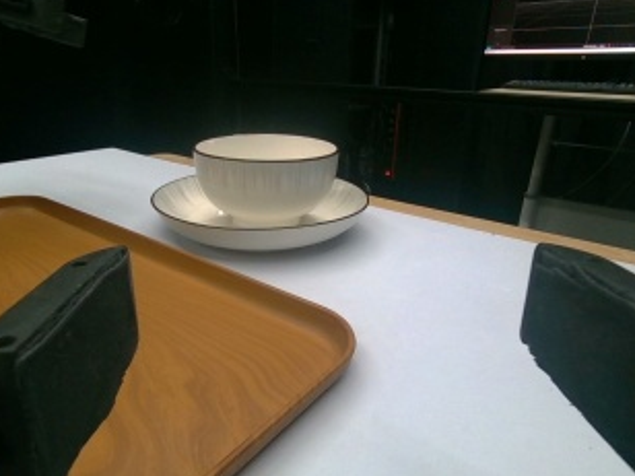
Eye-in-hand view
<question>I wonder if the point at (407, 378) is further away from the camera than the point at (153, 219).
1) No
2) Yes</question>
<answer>1)</answer>
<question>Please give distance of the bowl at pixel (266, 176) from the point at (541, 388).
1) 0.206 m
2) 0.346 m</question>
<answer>1)</answer>
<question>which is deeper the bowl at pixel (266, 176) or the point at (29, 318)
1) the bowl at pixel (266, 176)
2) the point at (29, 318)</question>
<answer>1)</answer>
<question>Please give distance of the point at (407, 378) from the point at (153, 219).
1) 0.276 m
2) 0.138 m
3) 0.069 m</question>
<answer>1)</answer>
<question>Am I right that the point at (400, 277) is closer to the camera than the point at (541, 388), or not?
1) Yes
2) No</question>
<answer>2)</answer>
